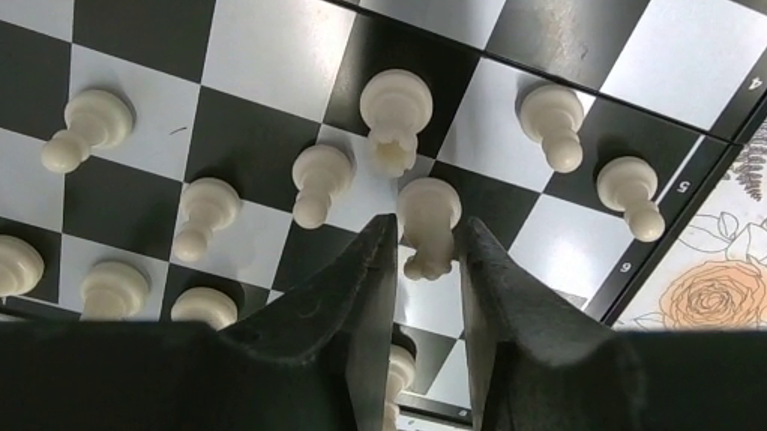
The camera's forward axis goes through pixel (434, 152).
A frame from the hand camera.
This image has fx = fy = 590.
<question>x, y, z in millimeters of the white pawn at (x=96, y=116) relative to the camera (x right, y down, z forward)?</question>
<answer>[-83, -9, 143]</answer>
